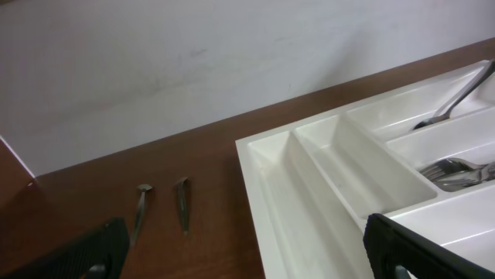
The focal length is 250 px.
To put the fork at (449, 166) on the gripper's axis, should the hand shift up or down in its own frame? down
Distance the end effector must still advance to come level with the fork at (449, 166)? 18.3 centimetres
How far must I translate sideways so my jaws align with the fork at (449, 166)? right by 24.1 centimetres
